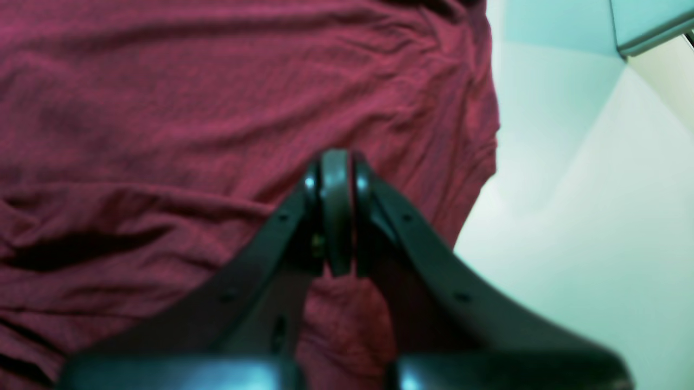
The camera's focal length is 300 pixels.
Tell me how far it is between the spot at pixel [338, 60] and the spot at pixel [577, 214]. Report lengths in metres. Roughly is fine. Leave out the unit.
0.26
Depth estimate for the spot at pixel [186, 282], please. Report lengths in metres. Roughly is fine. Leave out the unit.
0.15
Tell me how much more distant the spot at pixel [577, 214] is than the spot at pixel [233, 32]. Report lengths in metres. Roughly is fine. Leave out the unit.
0.09
